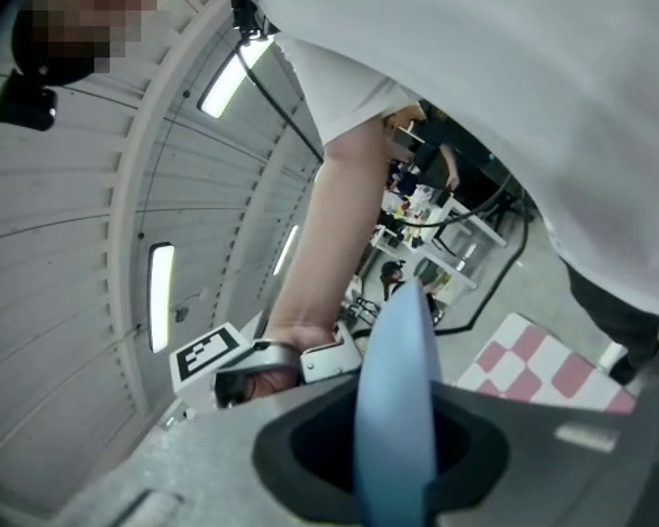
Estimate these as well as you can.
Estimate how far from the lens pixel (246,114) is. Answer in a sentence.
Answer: The depth is 183 centimetres.
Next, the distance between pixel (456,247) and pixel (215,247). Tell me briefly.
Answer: Best guess: 343 centimetres.
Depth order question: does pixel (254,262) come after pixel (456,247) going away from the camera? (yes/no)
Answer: yes
